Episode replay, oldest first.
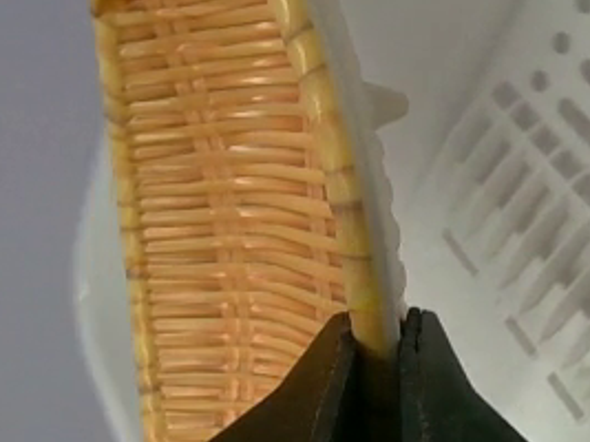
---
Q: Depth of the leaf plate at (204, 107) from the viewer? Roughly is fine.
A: 7 in
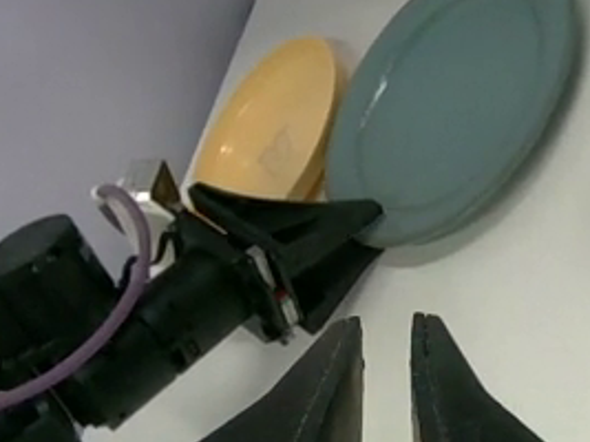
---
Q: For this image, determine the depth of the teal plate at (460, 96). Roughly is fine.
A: 22 in
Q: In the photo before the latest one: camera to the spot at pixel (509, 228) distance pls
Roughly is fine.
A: 14 in
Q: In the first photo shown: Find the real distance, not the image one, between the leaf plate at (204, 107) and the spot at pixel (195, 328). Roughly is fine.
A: 2 in
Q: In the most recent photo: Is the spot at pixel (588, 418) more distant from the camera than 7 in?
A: yes
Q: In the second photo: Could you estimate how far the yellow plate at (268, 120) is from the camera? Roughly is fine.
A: 31 in
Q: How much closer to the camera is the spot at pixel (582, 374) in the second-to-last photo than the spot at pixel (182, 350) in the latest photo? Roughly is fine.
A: 7 in
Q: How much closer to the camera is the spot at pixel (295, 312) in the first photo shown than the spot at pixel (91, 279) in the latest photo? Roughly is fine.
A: 12 in
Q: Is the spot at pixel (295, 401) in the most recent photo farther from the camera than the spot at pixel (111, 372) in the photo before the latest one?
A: no
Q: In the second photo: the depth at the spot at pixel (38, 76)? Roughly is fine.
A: 35 in
